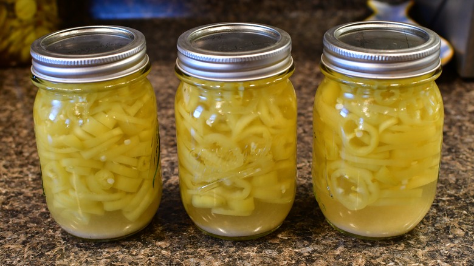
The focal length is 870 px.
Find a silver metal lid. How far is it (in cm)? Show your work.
Location: (381, 49)
Opposite edges: (323, 49), (439, 50)
Size in pixels = sqrt((439 - 323)^2 + (50 - 49)^2) = 116 px
True size ≈ 7.0 cm
Depth = focal length * true size / size in pixels = 870 * 7.0 / 116 = 52.5 cm
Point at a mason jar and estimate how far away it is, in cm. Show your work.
Location: (378, 127)
Opposite edges: (370, 238), (383, 23)
Size in pixels = sqrt((383 - 370)^2 + (238 - 23)^2) = 215 px
True size ≈ 13.4 cm
Depth = focal length * true size / size in pixels = 870 * 13.4 / 215 = 54.2 cm
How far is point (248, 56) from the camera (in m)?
0.516
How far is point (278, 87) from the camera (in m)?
0.545
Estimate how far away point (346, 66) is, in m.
0.525
